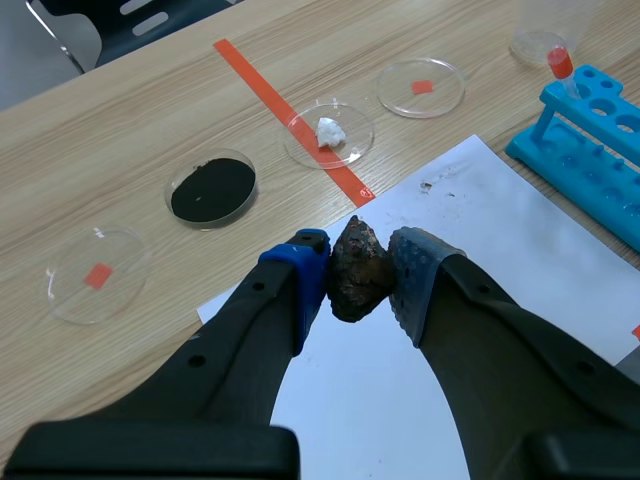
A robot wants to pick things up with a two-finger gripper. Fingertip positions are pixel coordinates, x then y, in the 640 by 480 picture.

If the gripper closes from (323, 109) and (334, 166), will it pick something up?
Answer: Yes

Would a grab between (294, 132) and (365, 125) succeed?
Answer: Yes

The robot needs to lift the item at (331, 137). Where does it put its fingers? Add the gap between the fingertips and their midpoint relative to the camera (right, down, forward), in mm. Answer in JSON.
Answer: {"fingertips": [[306, 139], [355, 132]], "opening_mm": 49, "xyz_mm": [8, -111, 391]}

